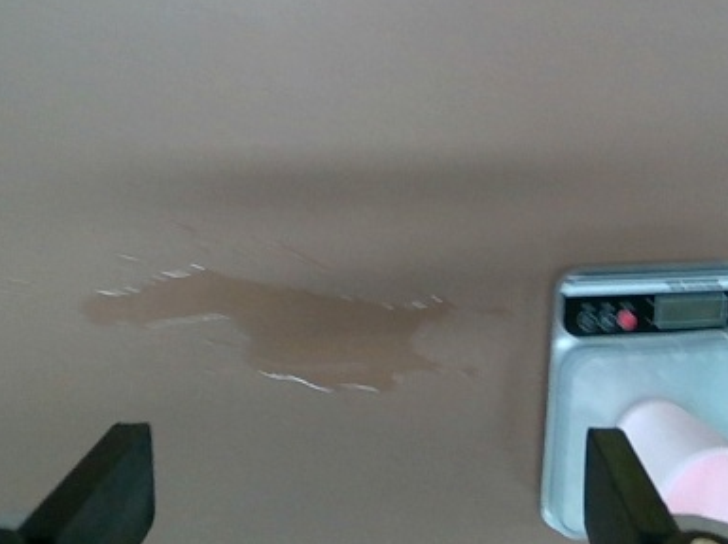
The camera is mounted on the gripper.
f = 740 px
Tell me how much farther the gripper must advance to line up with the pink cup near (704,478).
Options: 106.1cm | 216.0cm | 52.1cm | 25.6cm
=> 25.6cm
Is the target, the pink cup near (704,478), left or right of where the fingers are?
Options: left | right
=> right
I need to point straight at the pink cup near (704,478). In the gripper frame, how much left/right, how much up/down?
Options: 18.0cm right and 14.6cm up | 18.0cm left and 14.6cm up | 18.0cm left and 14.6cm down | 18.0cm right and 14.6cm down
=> 18.0cm right and 14.6cm down
